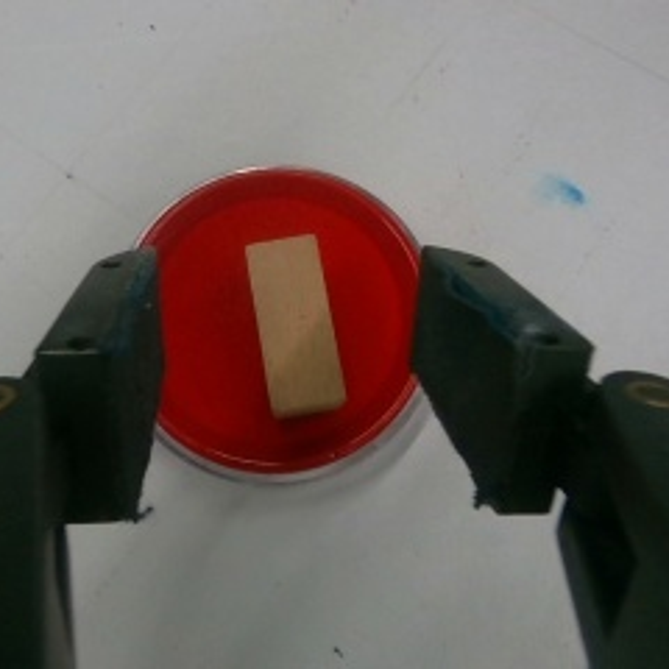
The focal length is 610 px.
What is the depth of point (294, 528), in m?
0.148
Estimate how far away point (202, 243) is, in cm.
15.3
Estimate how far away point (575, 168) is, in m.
0.166
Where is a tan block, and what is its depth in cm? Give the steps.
Location: (294, 324)
Endpoints: (280, 240), (310, 414)
Apparent span = √((310 - 280)² + (414 - 240)²) = 177 px
Physical span ≈ 3.6 cm
Depth = focal length × physical span / apparent span = 610 × 3.6 / 177 = 12.4 cm
